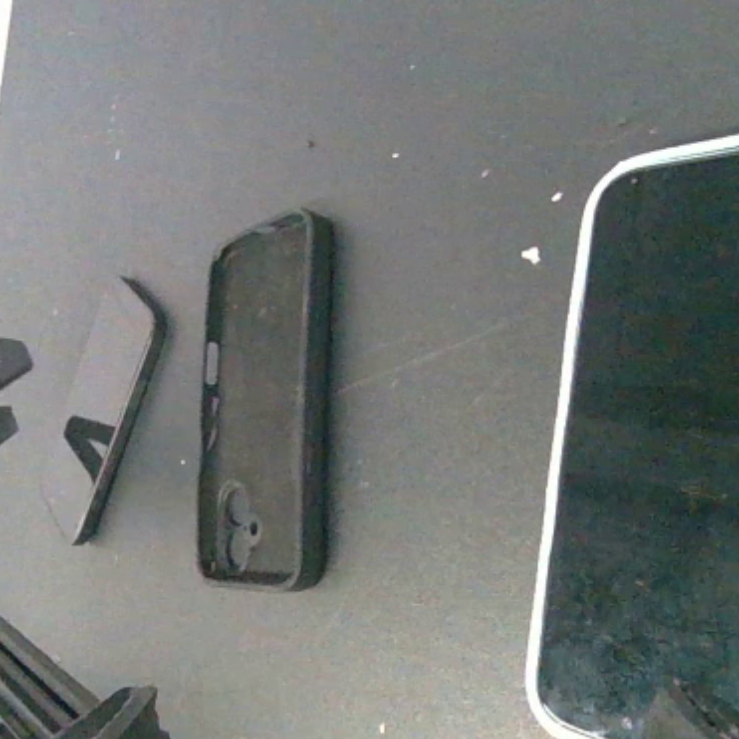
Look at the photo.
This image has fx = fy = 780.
- Which side edge, right or left, would the phone leave the frame through if it took the shortest horizontal path out?
- Left
- Reading the photo right to left like a line of Arabic text, do you come to the phone before or after the photo's centre?
- After
